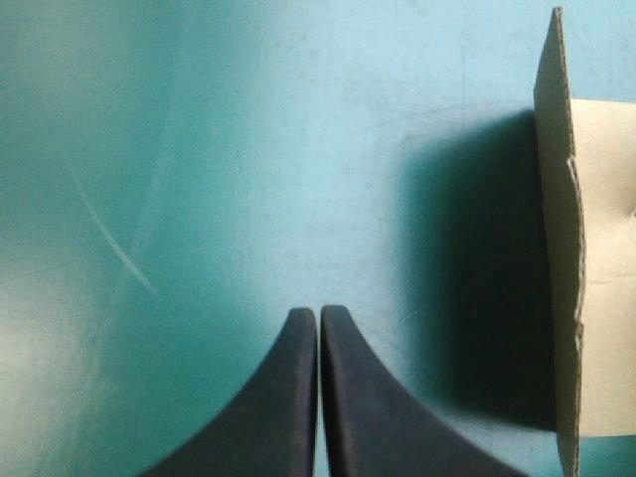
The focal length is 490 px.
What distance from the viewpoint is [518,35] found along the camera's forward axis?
293 mm

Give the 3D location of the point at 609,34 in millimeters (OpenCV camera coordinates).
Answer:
(181, -111, 305)

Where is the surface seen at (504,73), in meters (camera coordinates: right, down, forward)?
(0.110, -0.082, 0.287)

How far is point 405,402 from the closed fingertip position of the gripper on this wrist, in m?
0.046

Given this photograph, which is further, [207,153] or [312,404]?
[207,153]

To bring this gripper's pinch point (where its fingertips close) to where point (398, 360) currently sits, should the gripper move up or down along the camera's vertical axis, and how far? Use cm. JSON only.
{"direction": "down", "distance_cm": 4.1}

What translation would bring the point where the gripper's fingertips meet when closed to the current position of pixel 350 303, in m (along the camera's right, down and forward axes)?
(0.016, 0.013, 0.125)

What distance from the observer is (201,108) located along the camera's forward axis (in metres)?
0.251

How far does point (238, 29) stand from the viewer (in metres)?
0.263

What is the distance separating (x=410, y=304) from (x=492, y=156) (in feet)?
0.315

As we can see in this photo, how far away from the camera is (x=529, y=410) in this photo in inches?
9.86

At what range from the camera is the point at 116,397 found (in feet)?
0.719

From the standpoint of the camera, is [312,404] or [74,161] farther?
[74,161]

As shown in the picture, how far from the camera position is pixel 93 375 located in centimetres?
21.9

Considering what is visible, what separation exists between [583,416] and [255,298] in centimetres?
17.5

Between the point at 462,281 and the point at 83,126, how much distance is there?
205 mm

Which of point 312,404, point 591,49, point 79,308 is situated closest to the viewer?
point 312,404

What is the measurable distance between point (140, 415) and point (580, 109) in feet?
0.900

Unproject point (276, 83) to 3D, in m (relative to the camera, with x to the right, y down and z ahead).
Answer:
(-0.020, -0.069, 0.261)

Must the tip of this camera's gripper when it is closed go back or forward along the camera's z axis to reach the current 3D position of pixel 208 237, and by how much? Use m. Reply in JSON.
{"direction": "forward", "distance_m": 0.119}

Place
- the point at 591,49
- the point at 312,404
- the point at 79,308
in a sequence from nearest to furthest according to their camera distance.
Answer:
the point at 312,404, the point at 79,308, the point at 591,49

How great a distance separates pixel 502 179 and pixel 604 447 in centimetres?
14.7

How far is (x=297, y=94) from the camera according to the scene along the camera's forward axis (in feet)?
0.859

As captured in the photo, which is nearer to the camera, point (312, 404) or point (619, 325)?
point (312, 404)

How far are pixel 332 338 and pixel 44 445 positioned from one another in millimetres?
179

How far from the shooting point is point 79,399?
21.6 centimetres

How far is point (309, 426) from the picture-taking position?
0.072 meters
